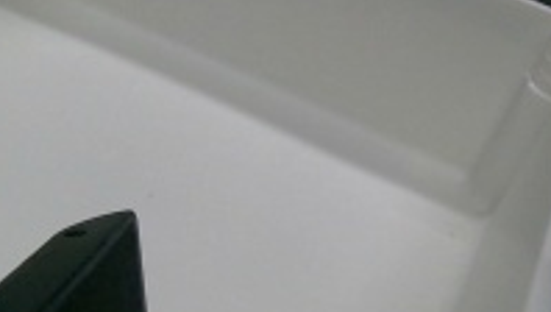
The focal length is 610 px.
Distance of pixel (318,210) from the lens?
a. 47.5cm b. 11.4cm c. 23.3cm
c.
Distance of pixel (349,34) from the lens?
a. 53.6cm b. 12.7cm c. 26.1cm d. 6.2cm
c.
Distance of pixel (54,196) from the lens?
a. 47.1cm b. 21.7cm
b.
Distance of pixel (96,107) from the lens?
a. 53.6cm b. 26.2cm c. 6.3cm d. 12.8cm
b.
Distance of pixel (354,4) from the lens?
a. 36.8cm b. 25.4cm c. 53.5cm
b.
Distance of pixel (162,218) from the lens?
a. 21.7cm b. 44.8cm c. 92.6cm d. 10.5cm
a.
